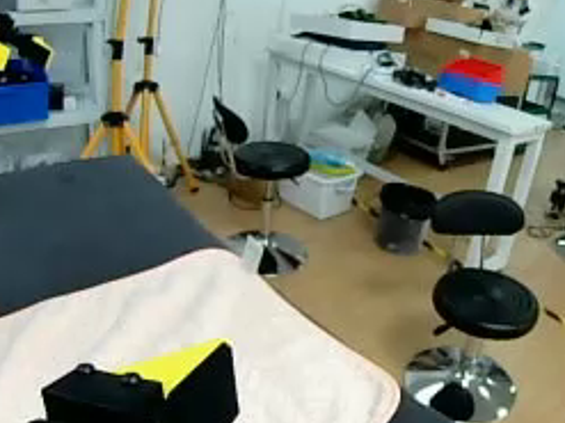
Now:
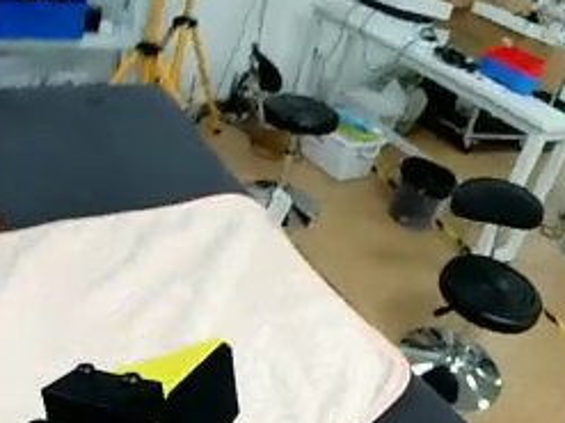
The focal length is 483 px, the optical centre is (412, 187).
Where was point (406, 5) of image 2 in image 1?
[358, 35]
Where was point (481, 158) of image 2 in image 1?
[458, 173]
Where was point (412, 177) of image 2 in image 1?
[392, 203]
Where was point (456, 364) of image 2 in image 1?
[466, 379]
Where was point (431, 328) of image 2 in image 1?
[437, 348]
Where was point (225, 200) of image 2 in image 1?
[203, 256]
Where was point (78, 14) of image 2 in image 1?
[42, 94]
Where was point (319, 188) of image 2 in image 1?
[302, 230]
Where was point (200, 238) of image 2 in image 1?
[182, 297]
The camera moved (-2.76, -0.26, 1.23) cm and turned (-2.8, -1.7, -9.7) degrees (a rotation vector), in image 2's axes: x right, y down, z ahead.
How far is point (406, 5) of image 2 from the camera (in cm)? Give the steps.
In image 1: (358, 35)
Lens distortion: too large to triangulate
Estimated depth ≈ 231.5 cm
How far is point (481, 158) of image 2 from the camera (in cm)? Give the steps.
In image 1: (458, 173)
Lens distortion: small
With the camera's turn undone = (458, 173) rotated by (2.8, 1.7, 9.7) degrees = (476, 159)
Shift in x = 476 − 481 = -5 px, too small to triangulate
Estimated depth ≈ 305.1 cm
